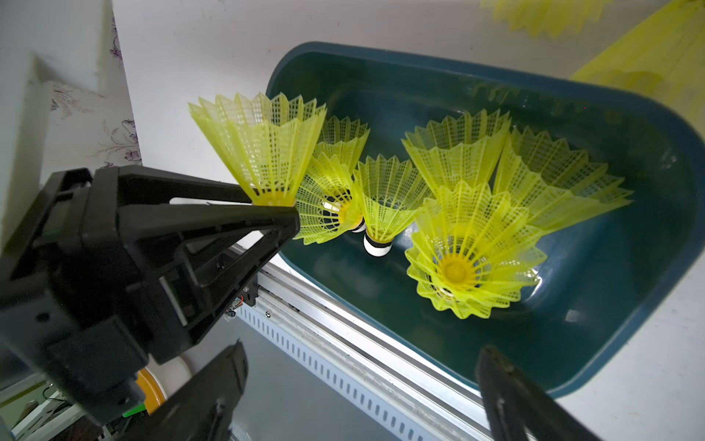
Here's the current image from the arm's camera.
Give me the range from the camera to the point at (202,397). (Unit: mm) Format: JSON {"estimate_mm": 74}
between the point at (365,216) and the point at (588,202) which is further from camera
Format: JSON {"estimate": "point at (365,216)"}
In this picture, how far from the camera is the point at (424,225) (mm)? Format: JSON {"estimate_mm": 155}
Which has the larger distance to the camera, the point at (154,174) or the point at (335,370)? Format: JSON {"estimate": "point at (335,370)"}
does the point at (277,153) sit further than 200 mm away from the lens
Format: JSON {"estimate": false}
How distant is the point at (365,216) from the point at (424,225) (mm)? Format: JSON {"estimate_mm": 53}
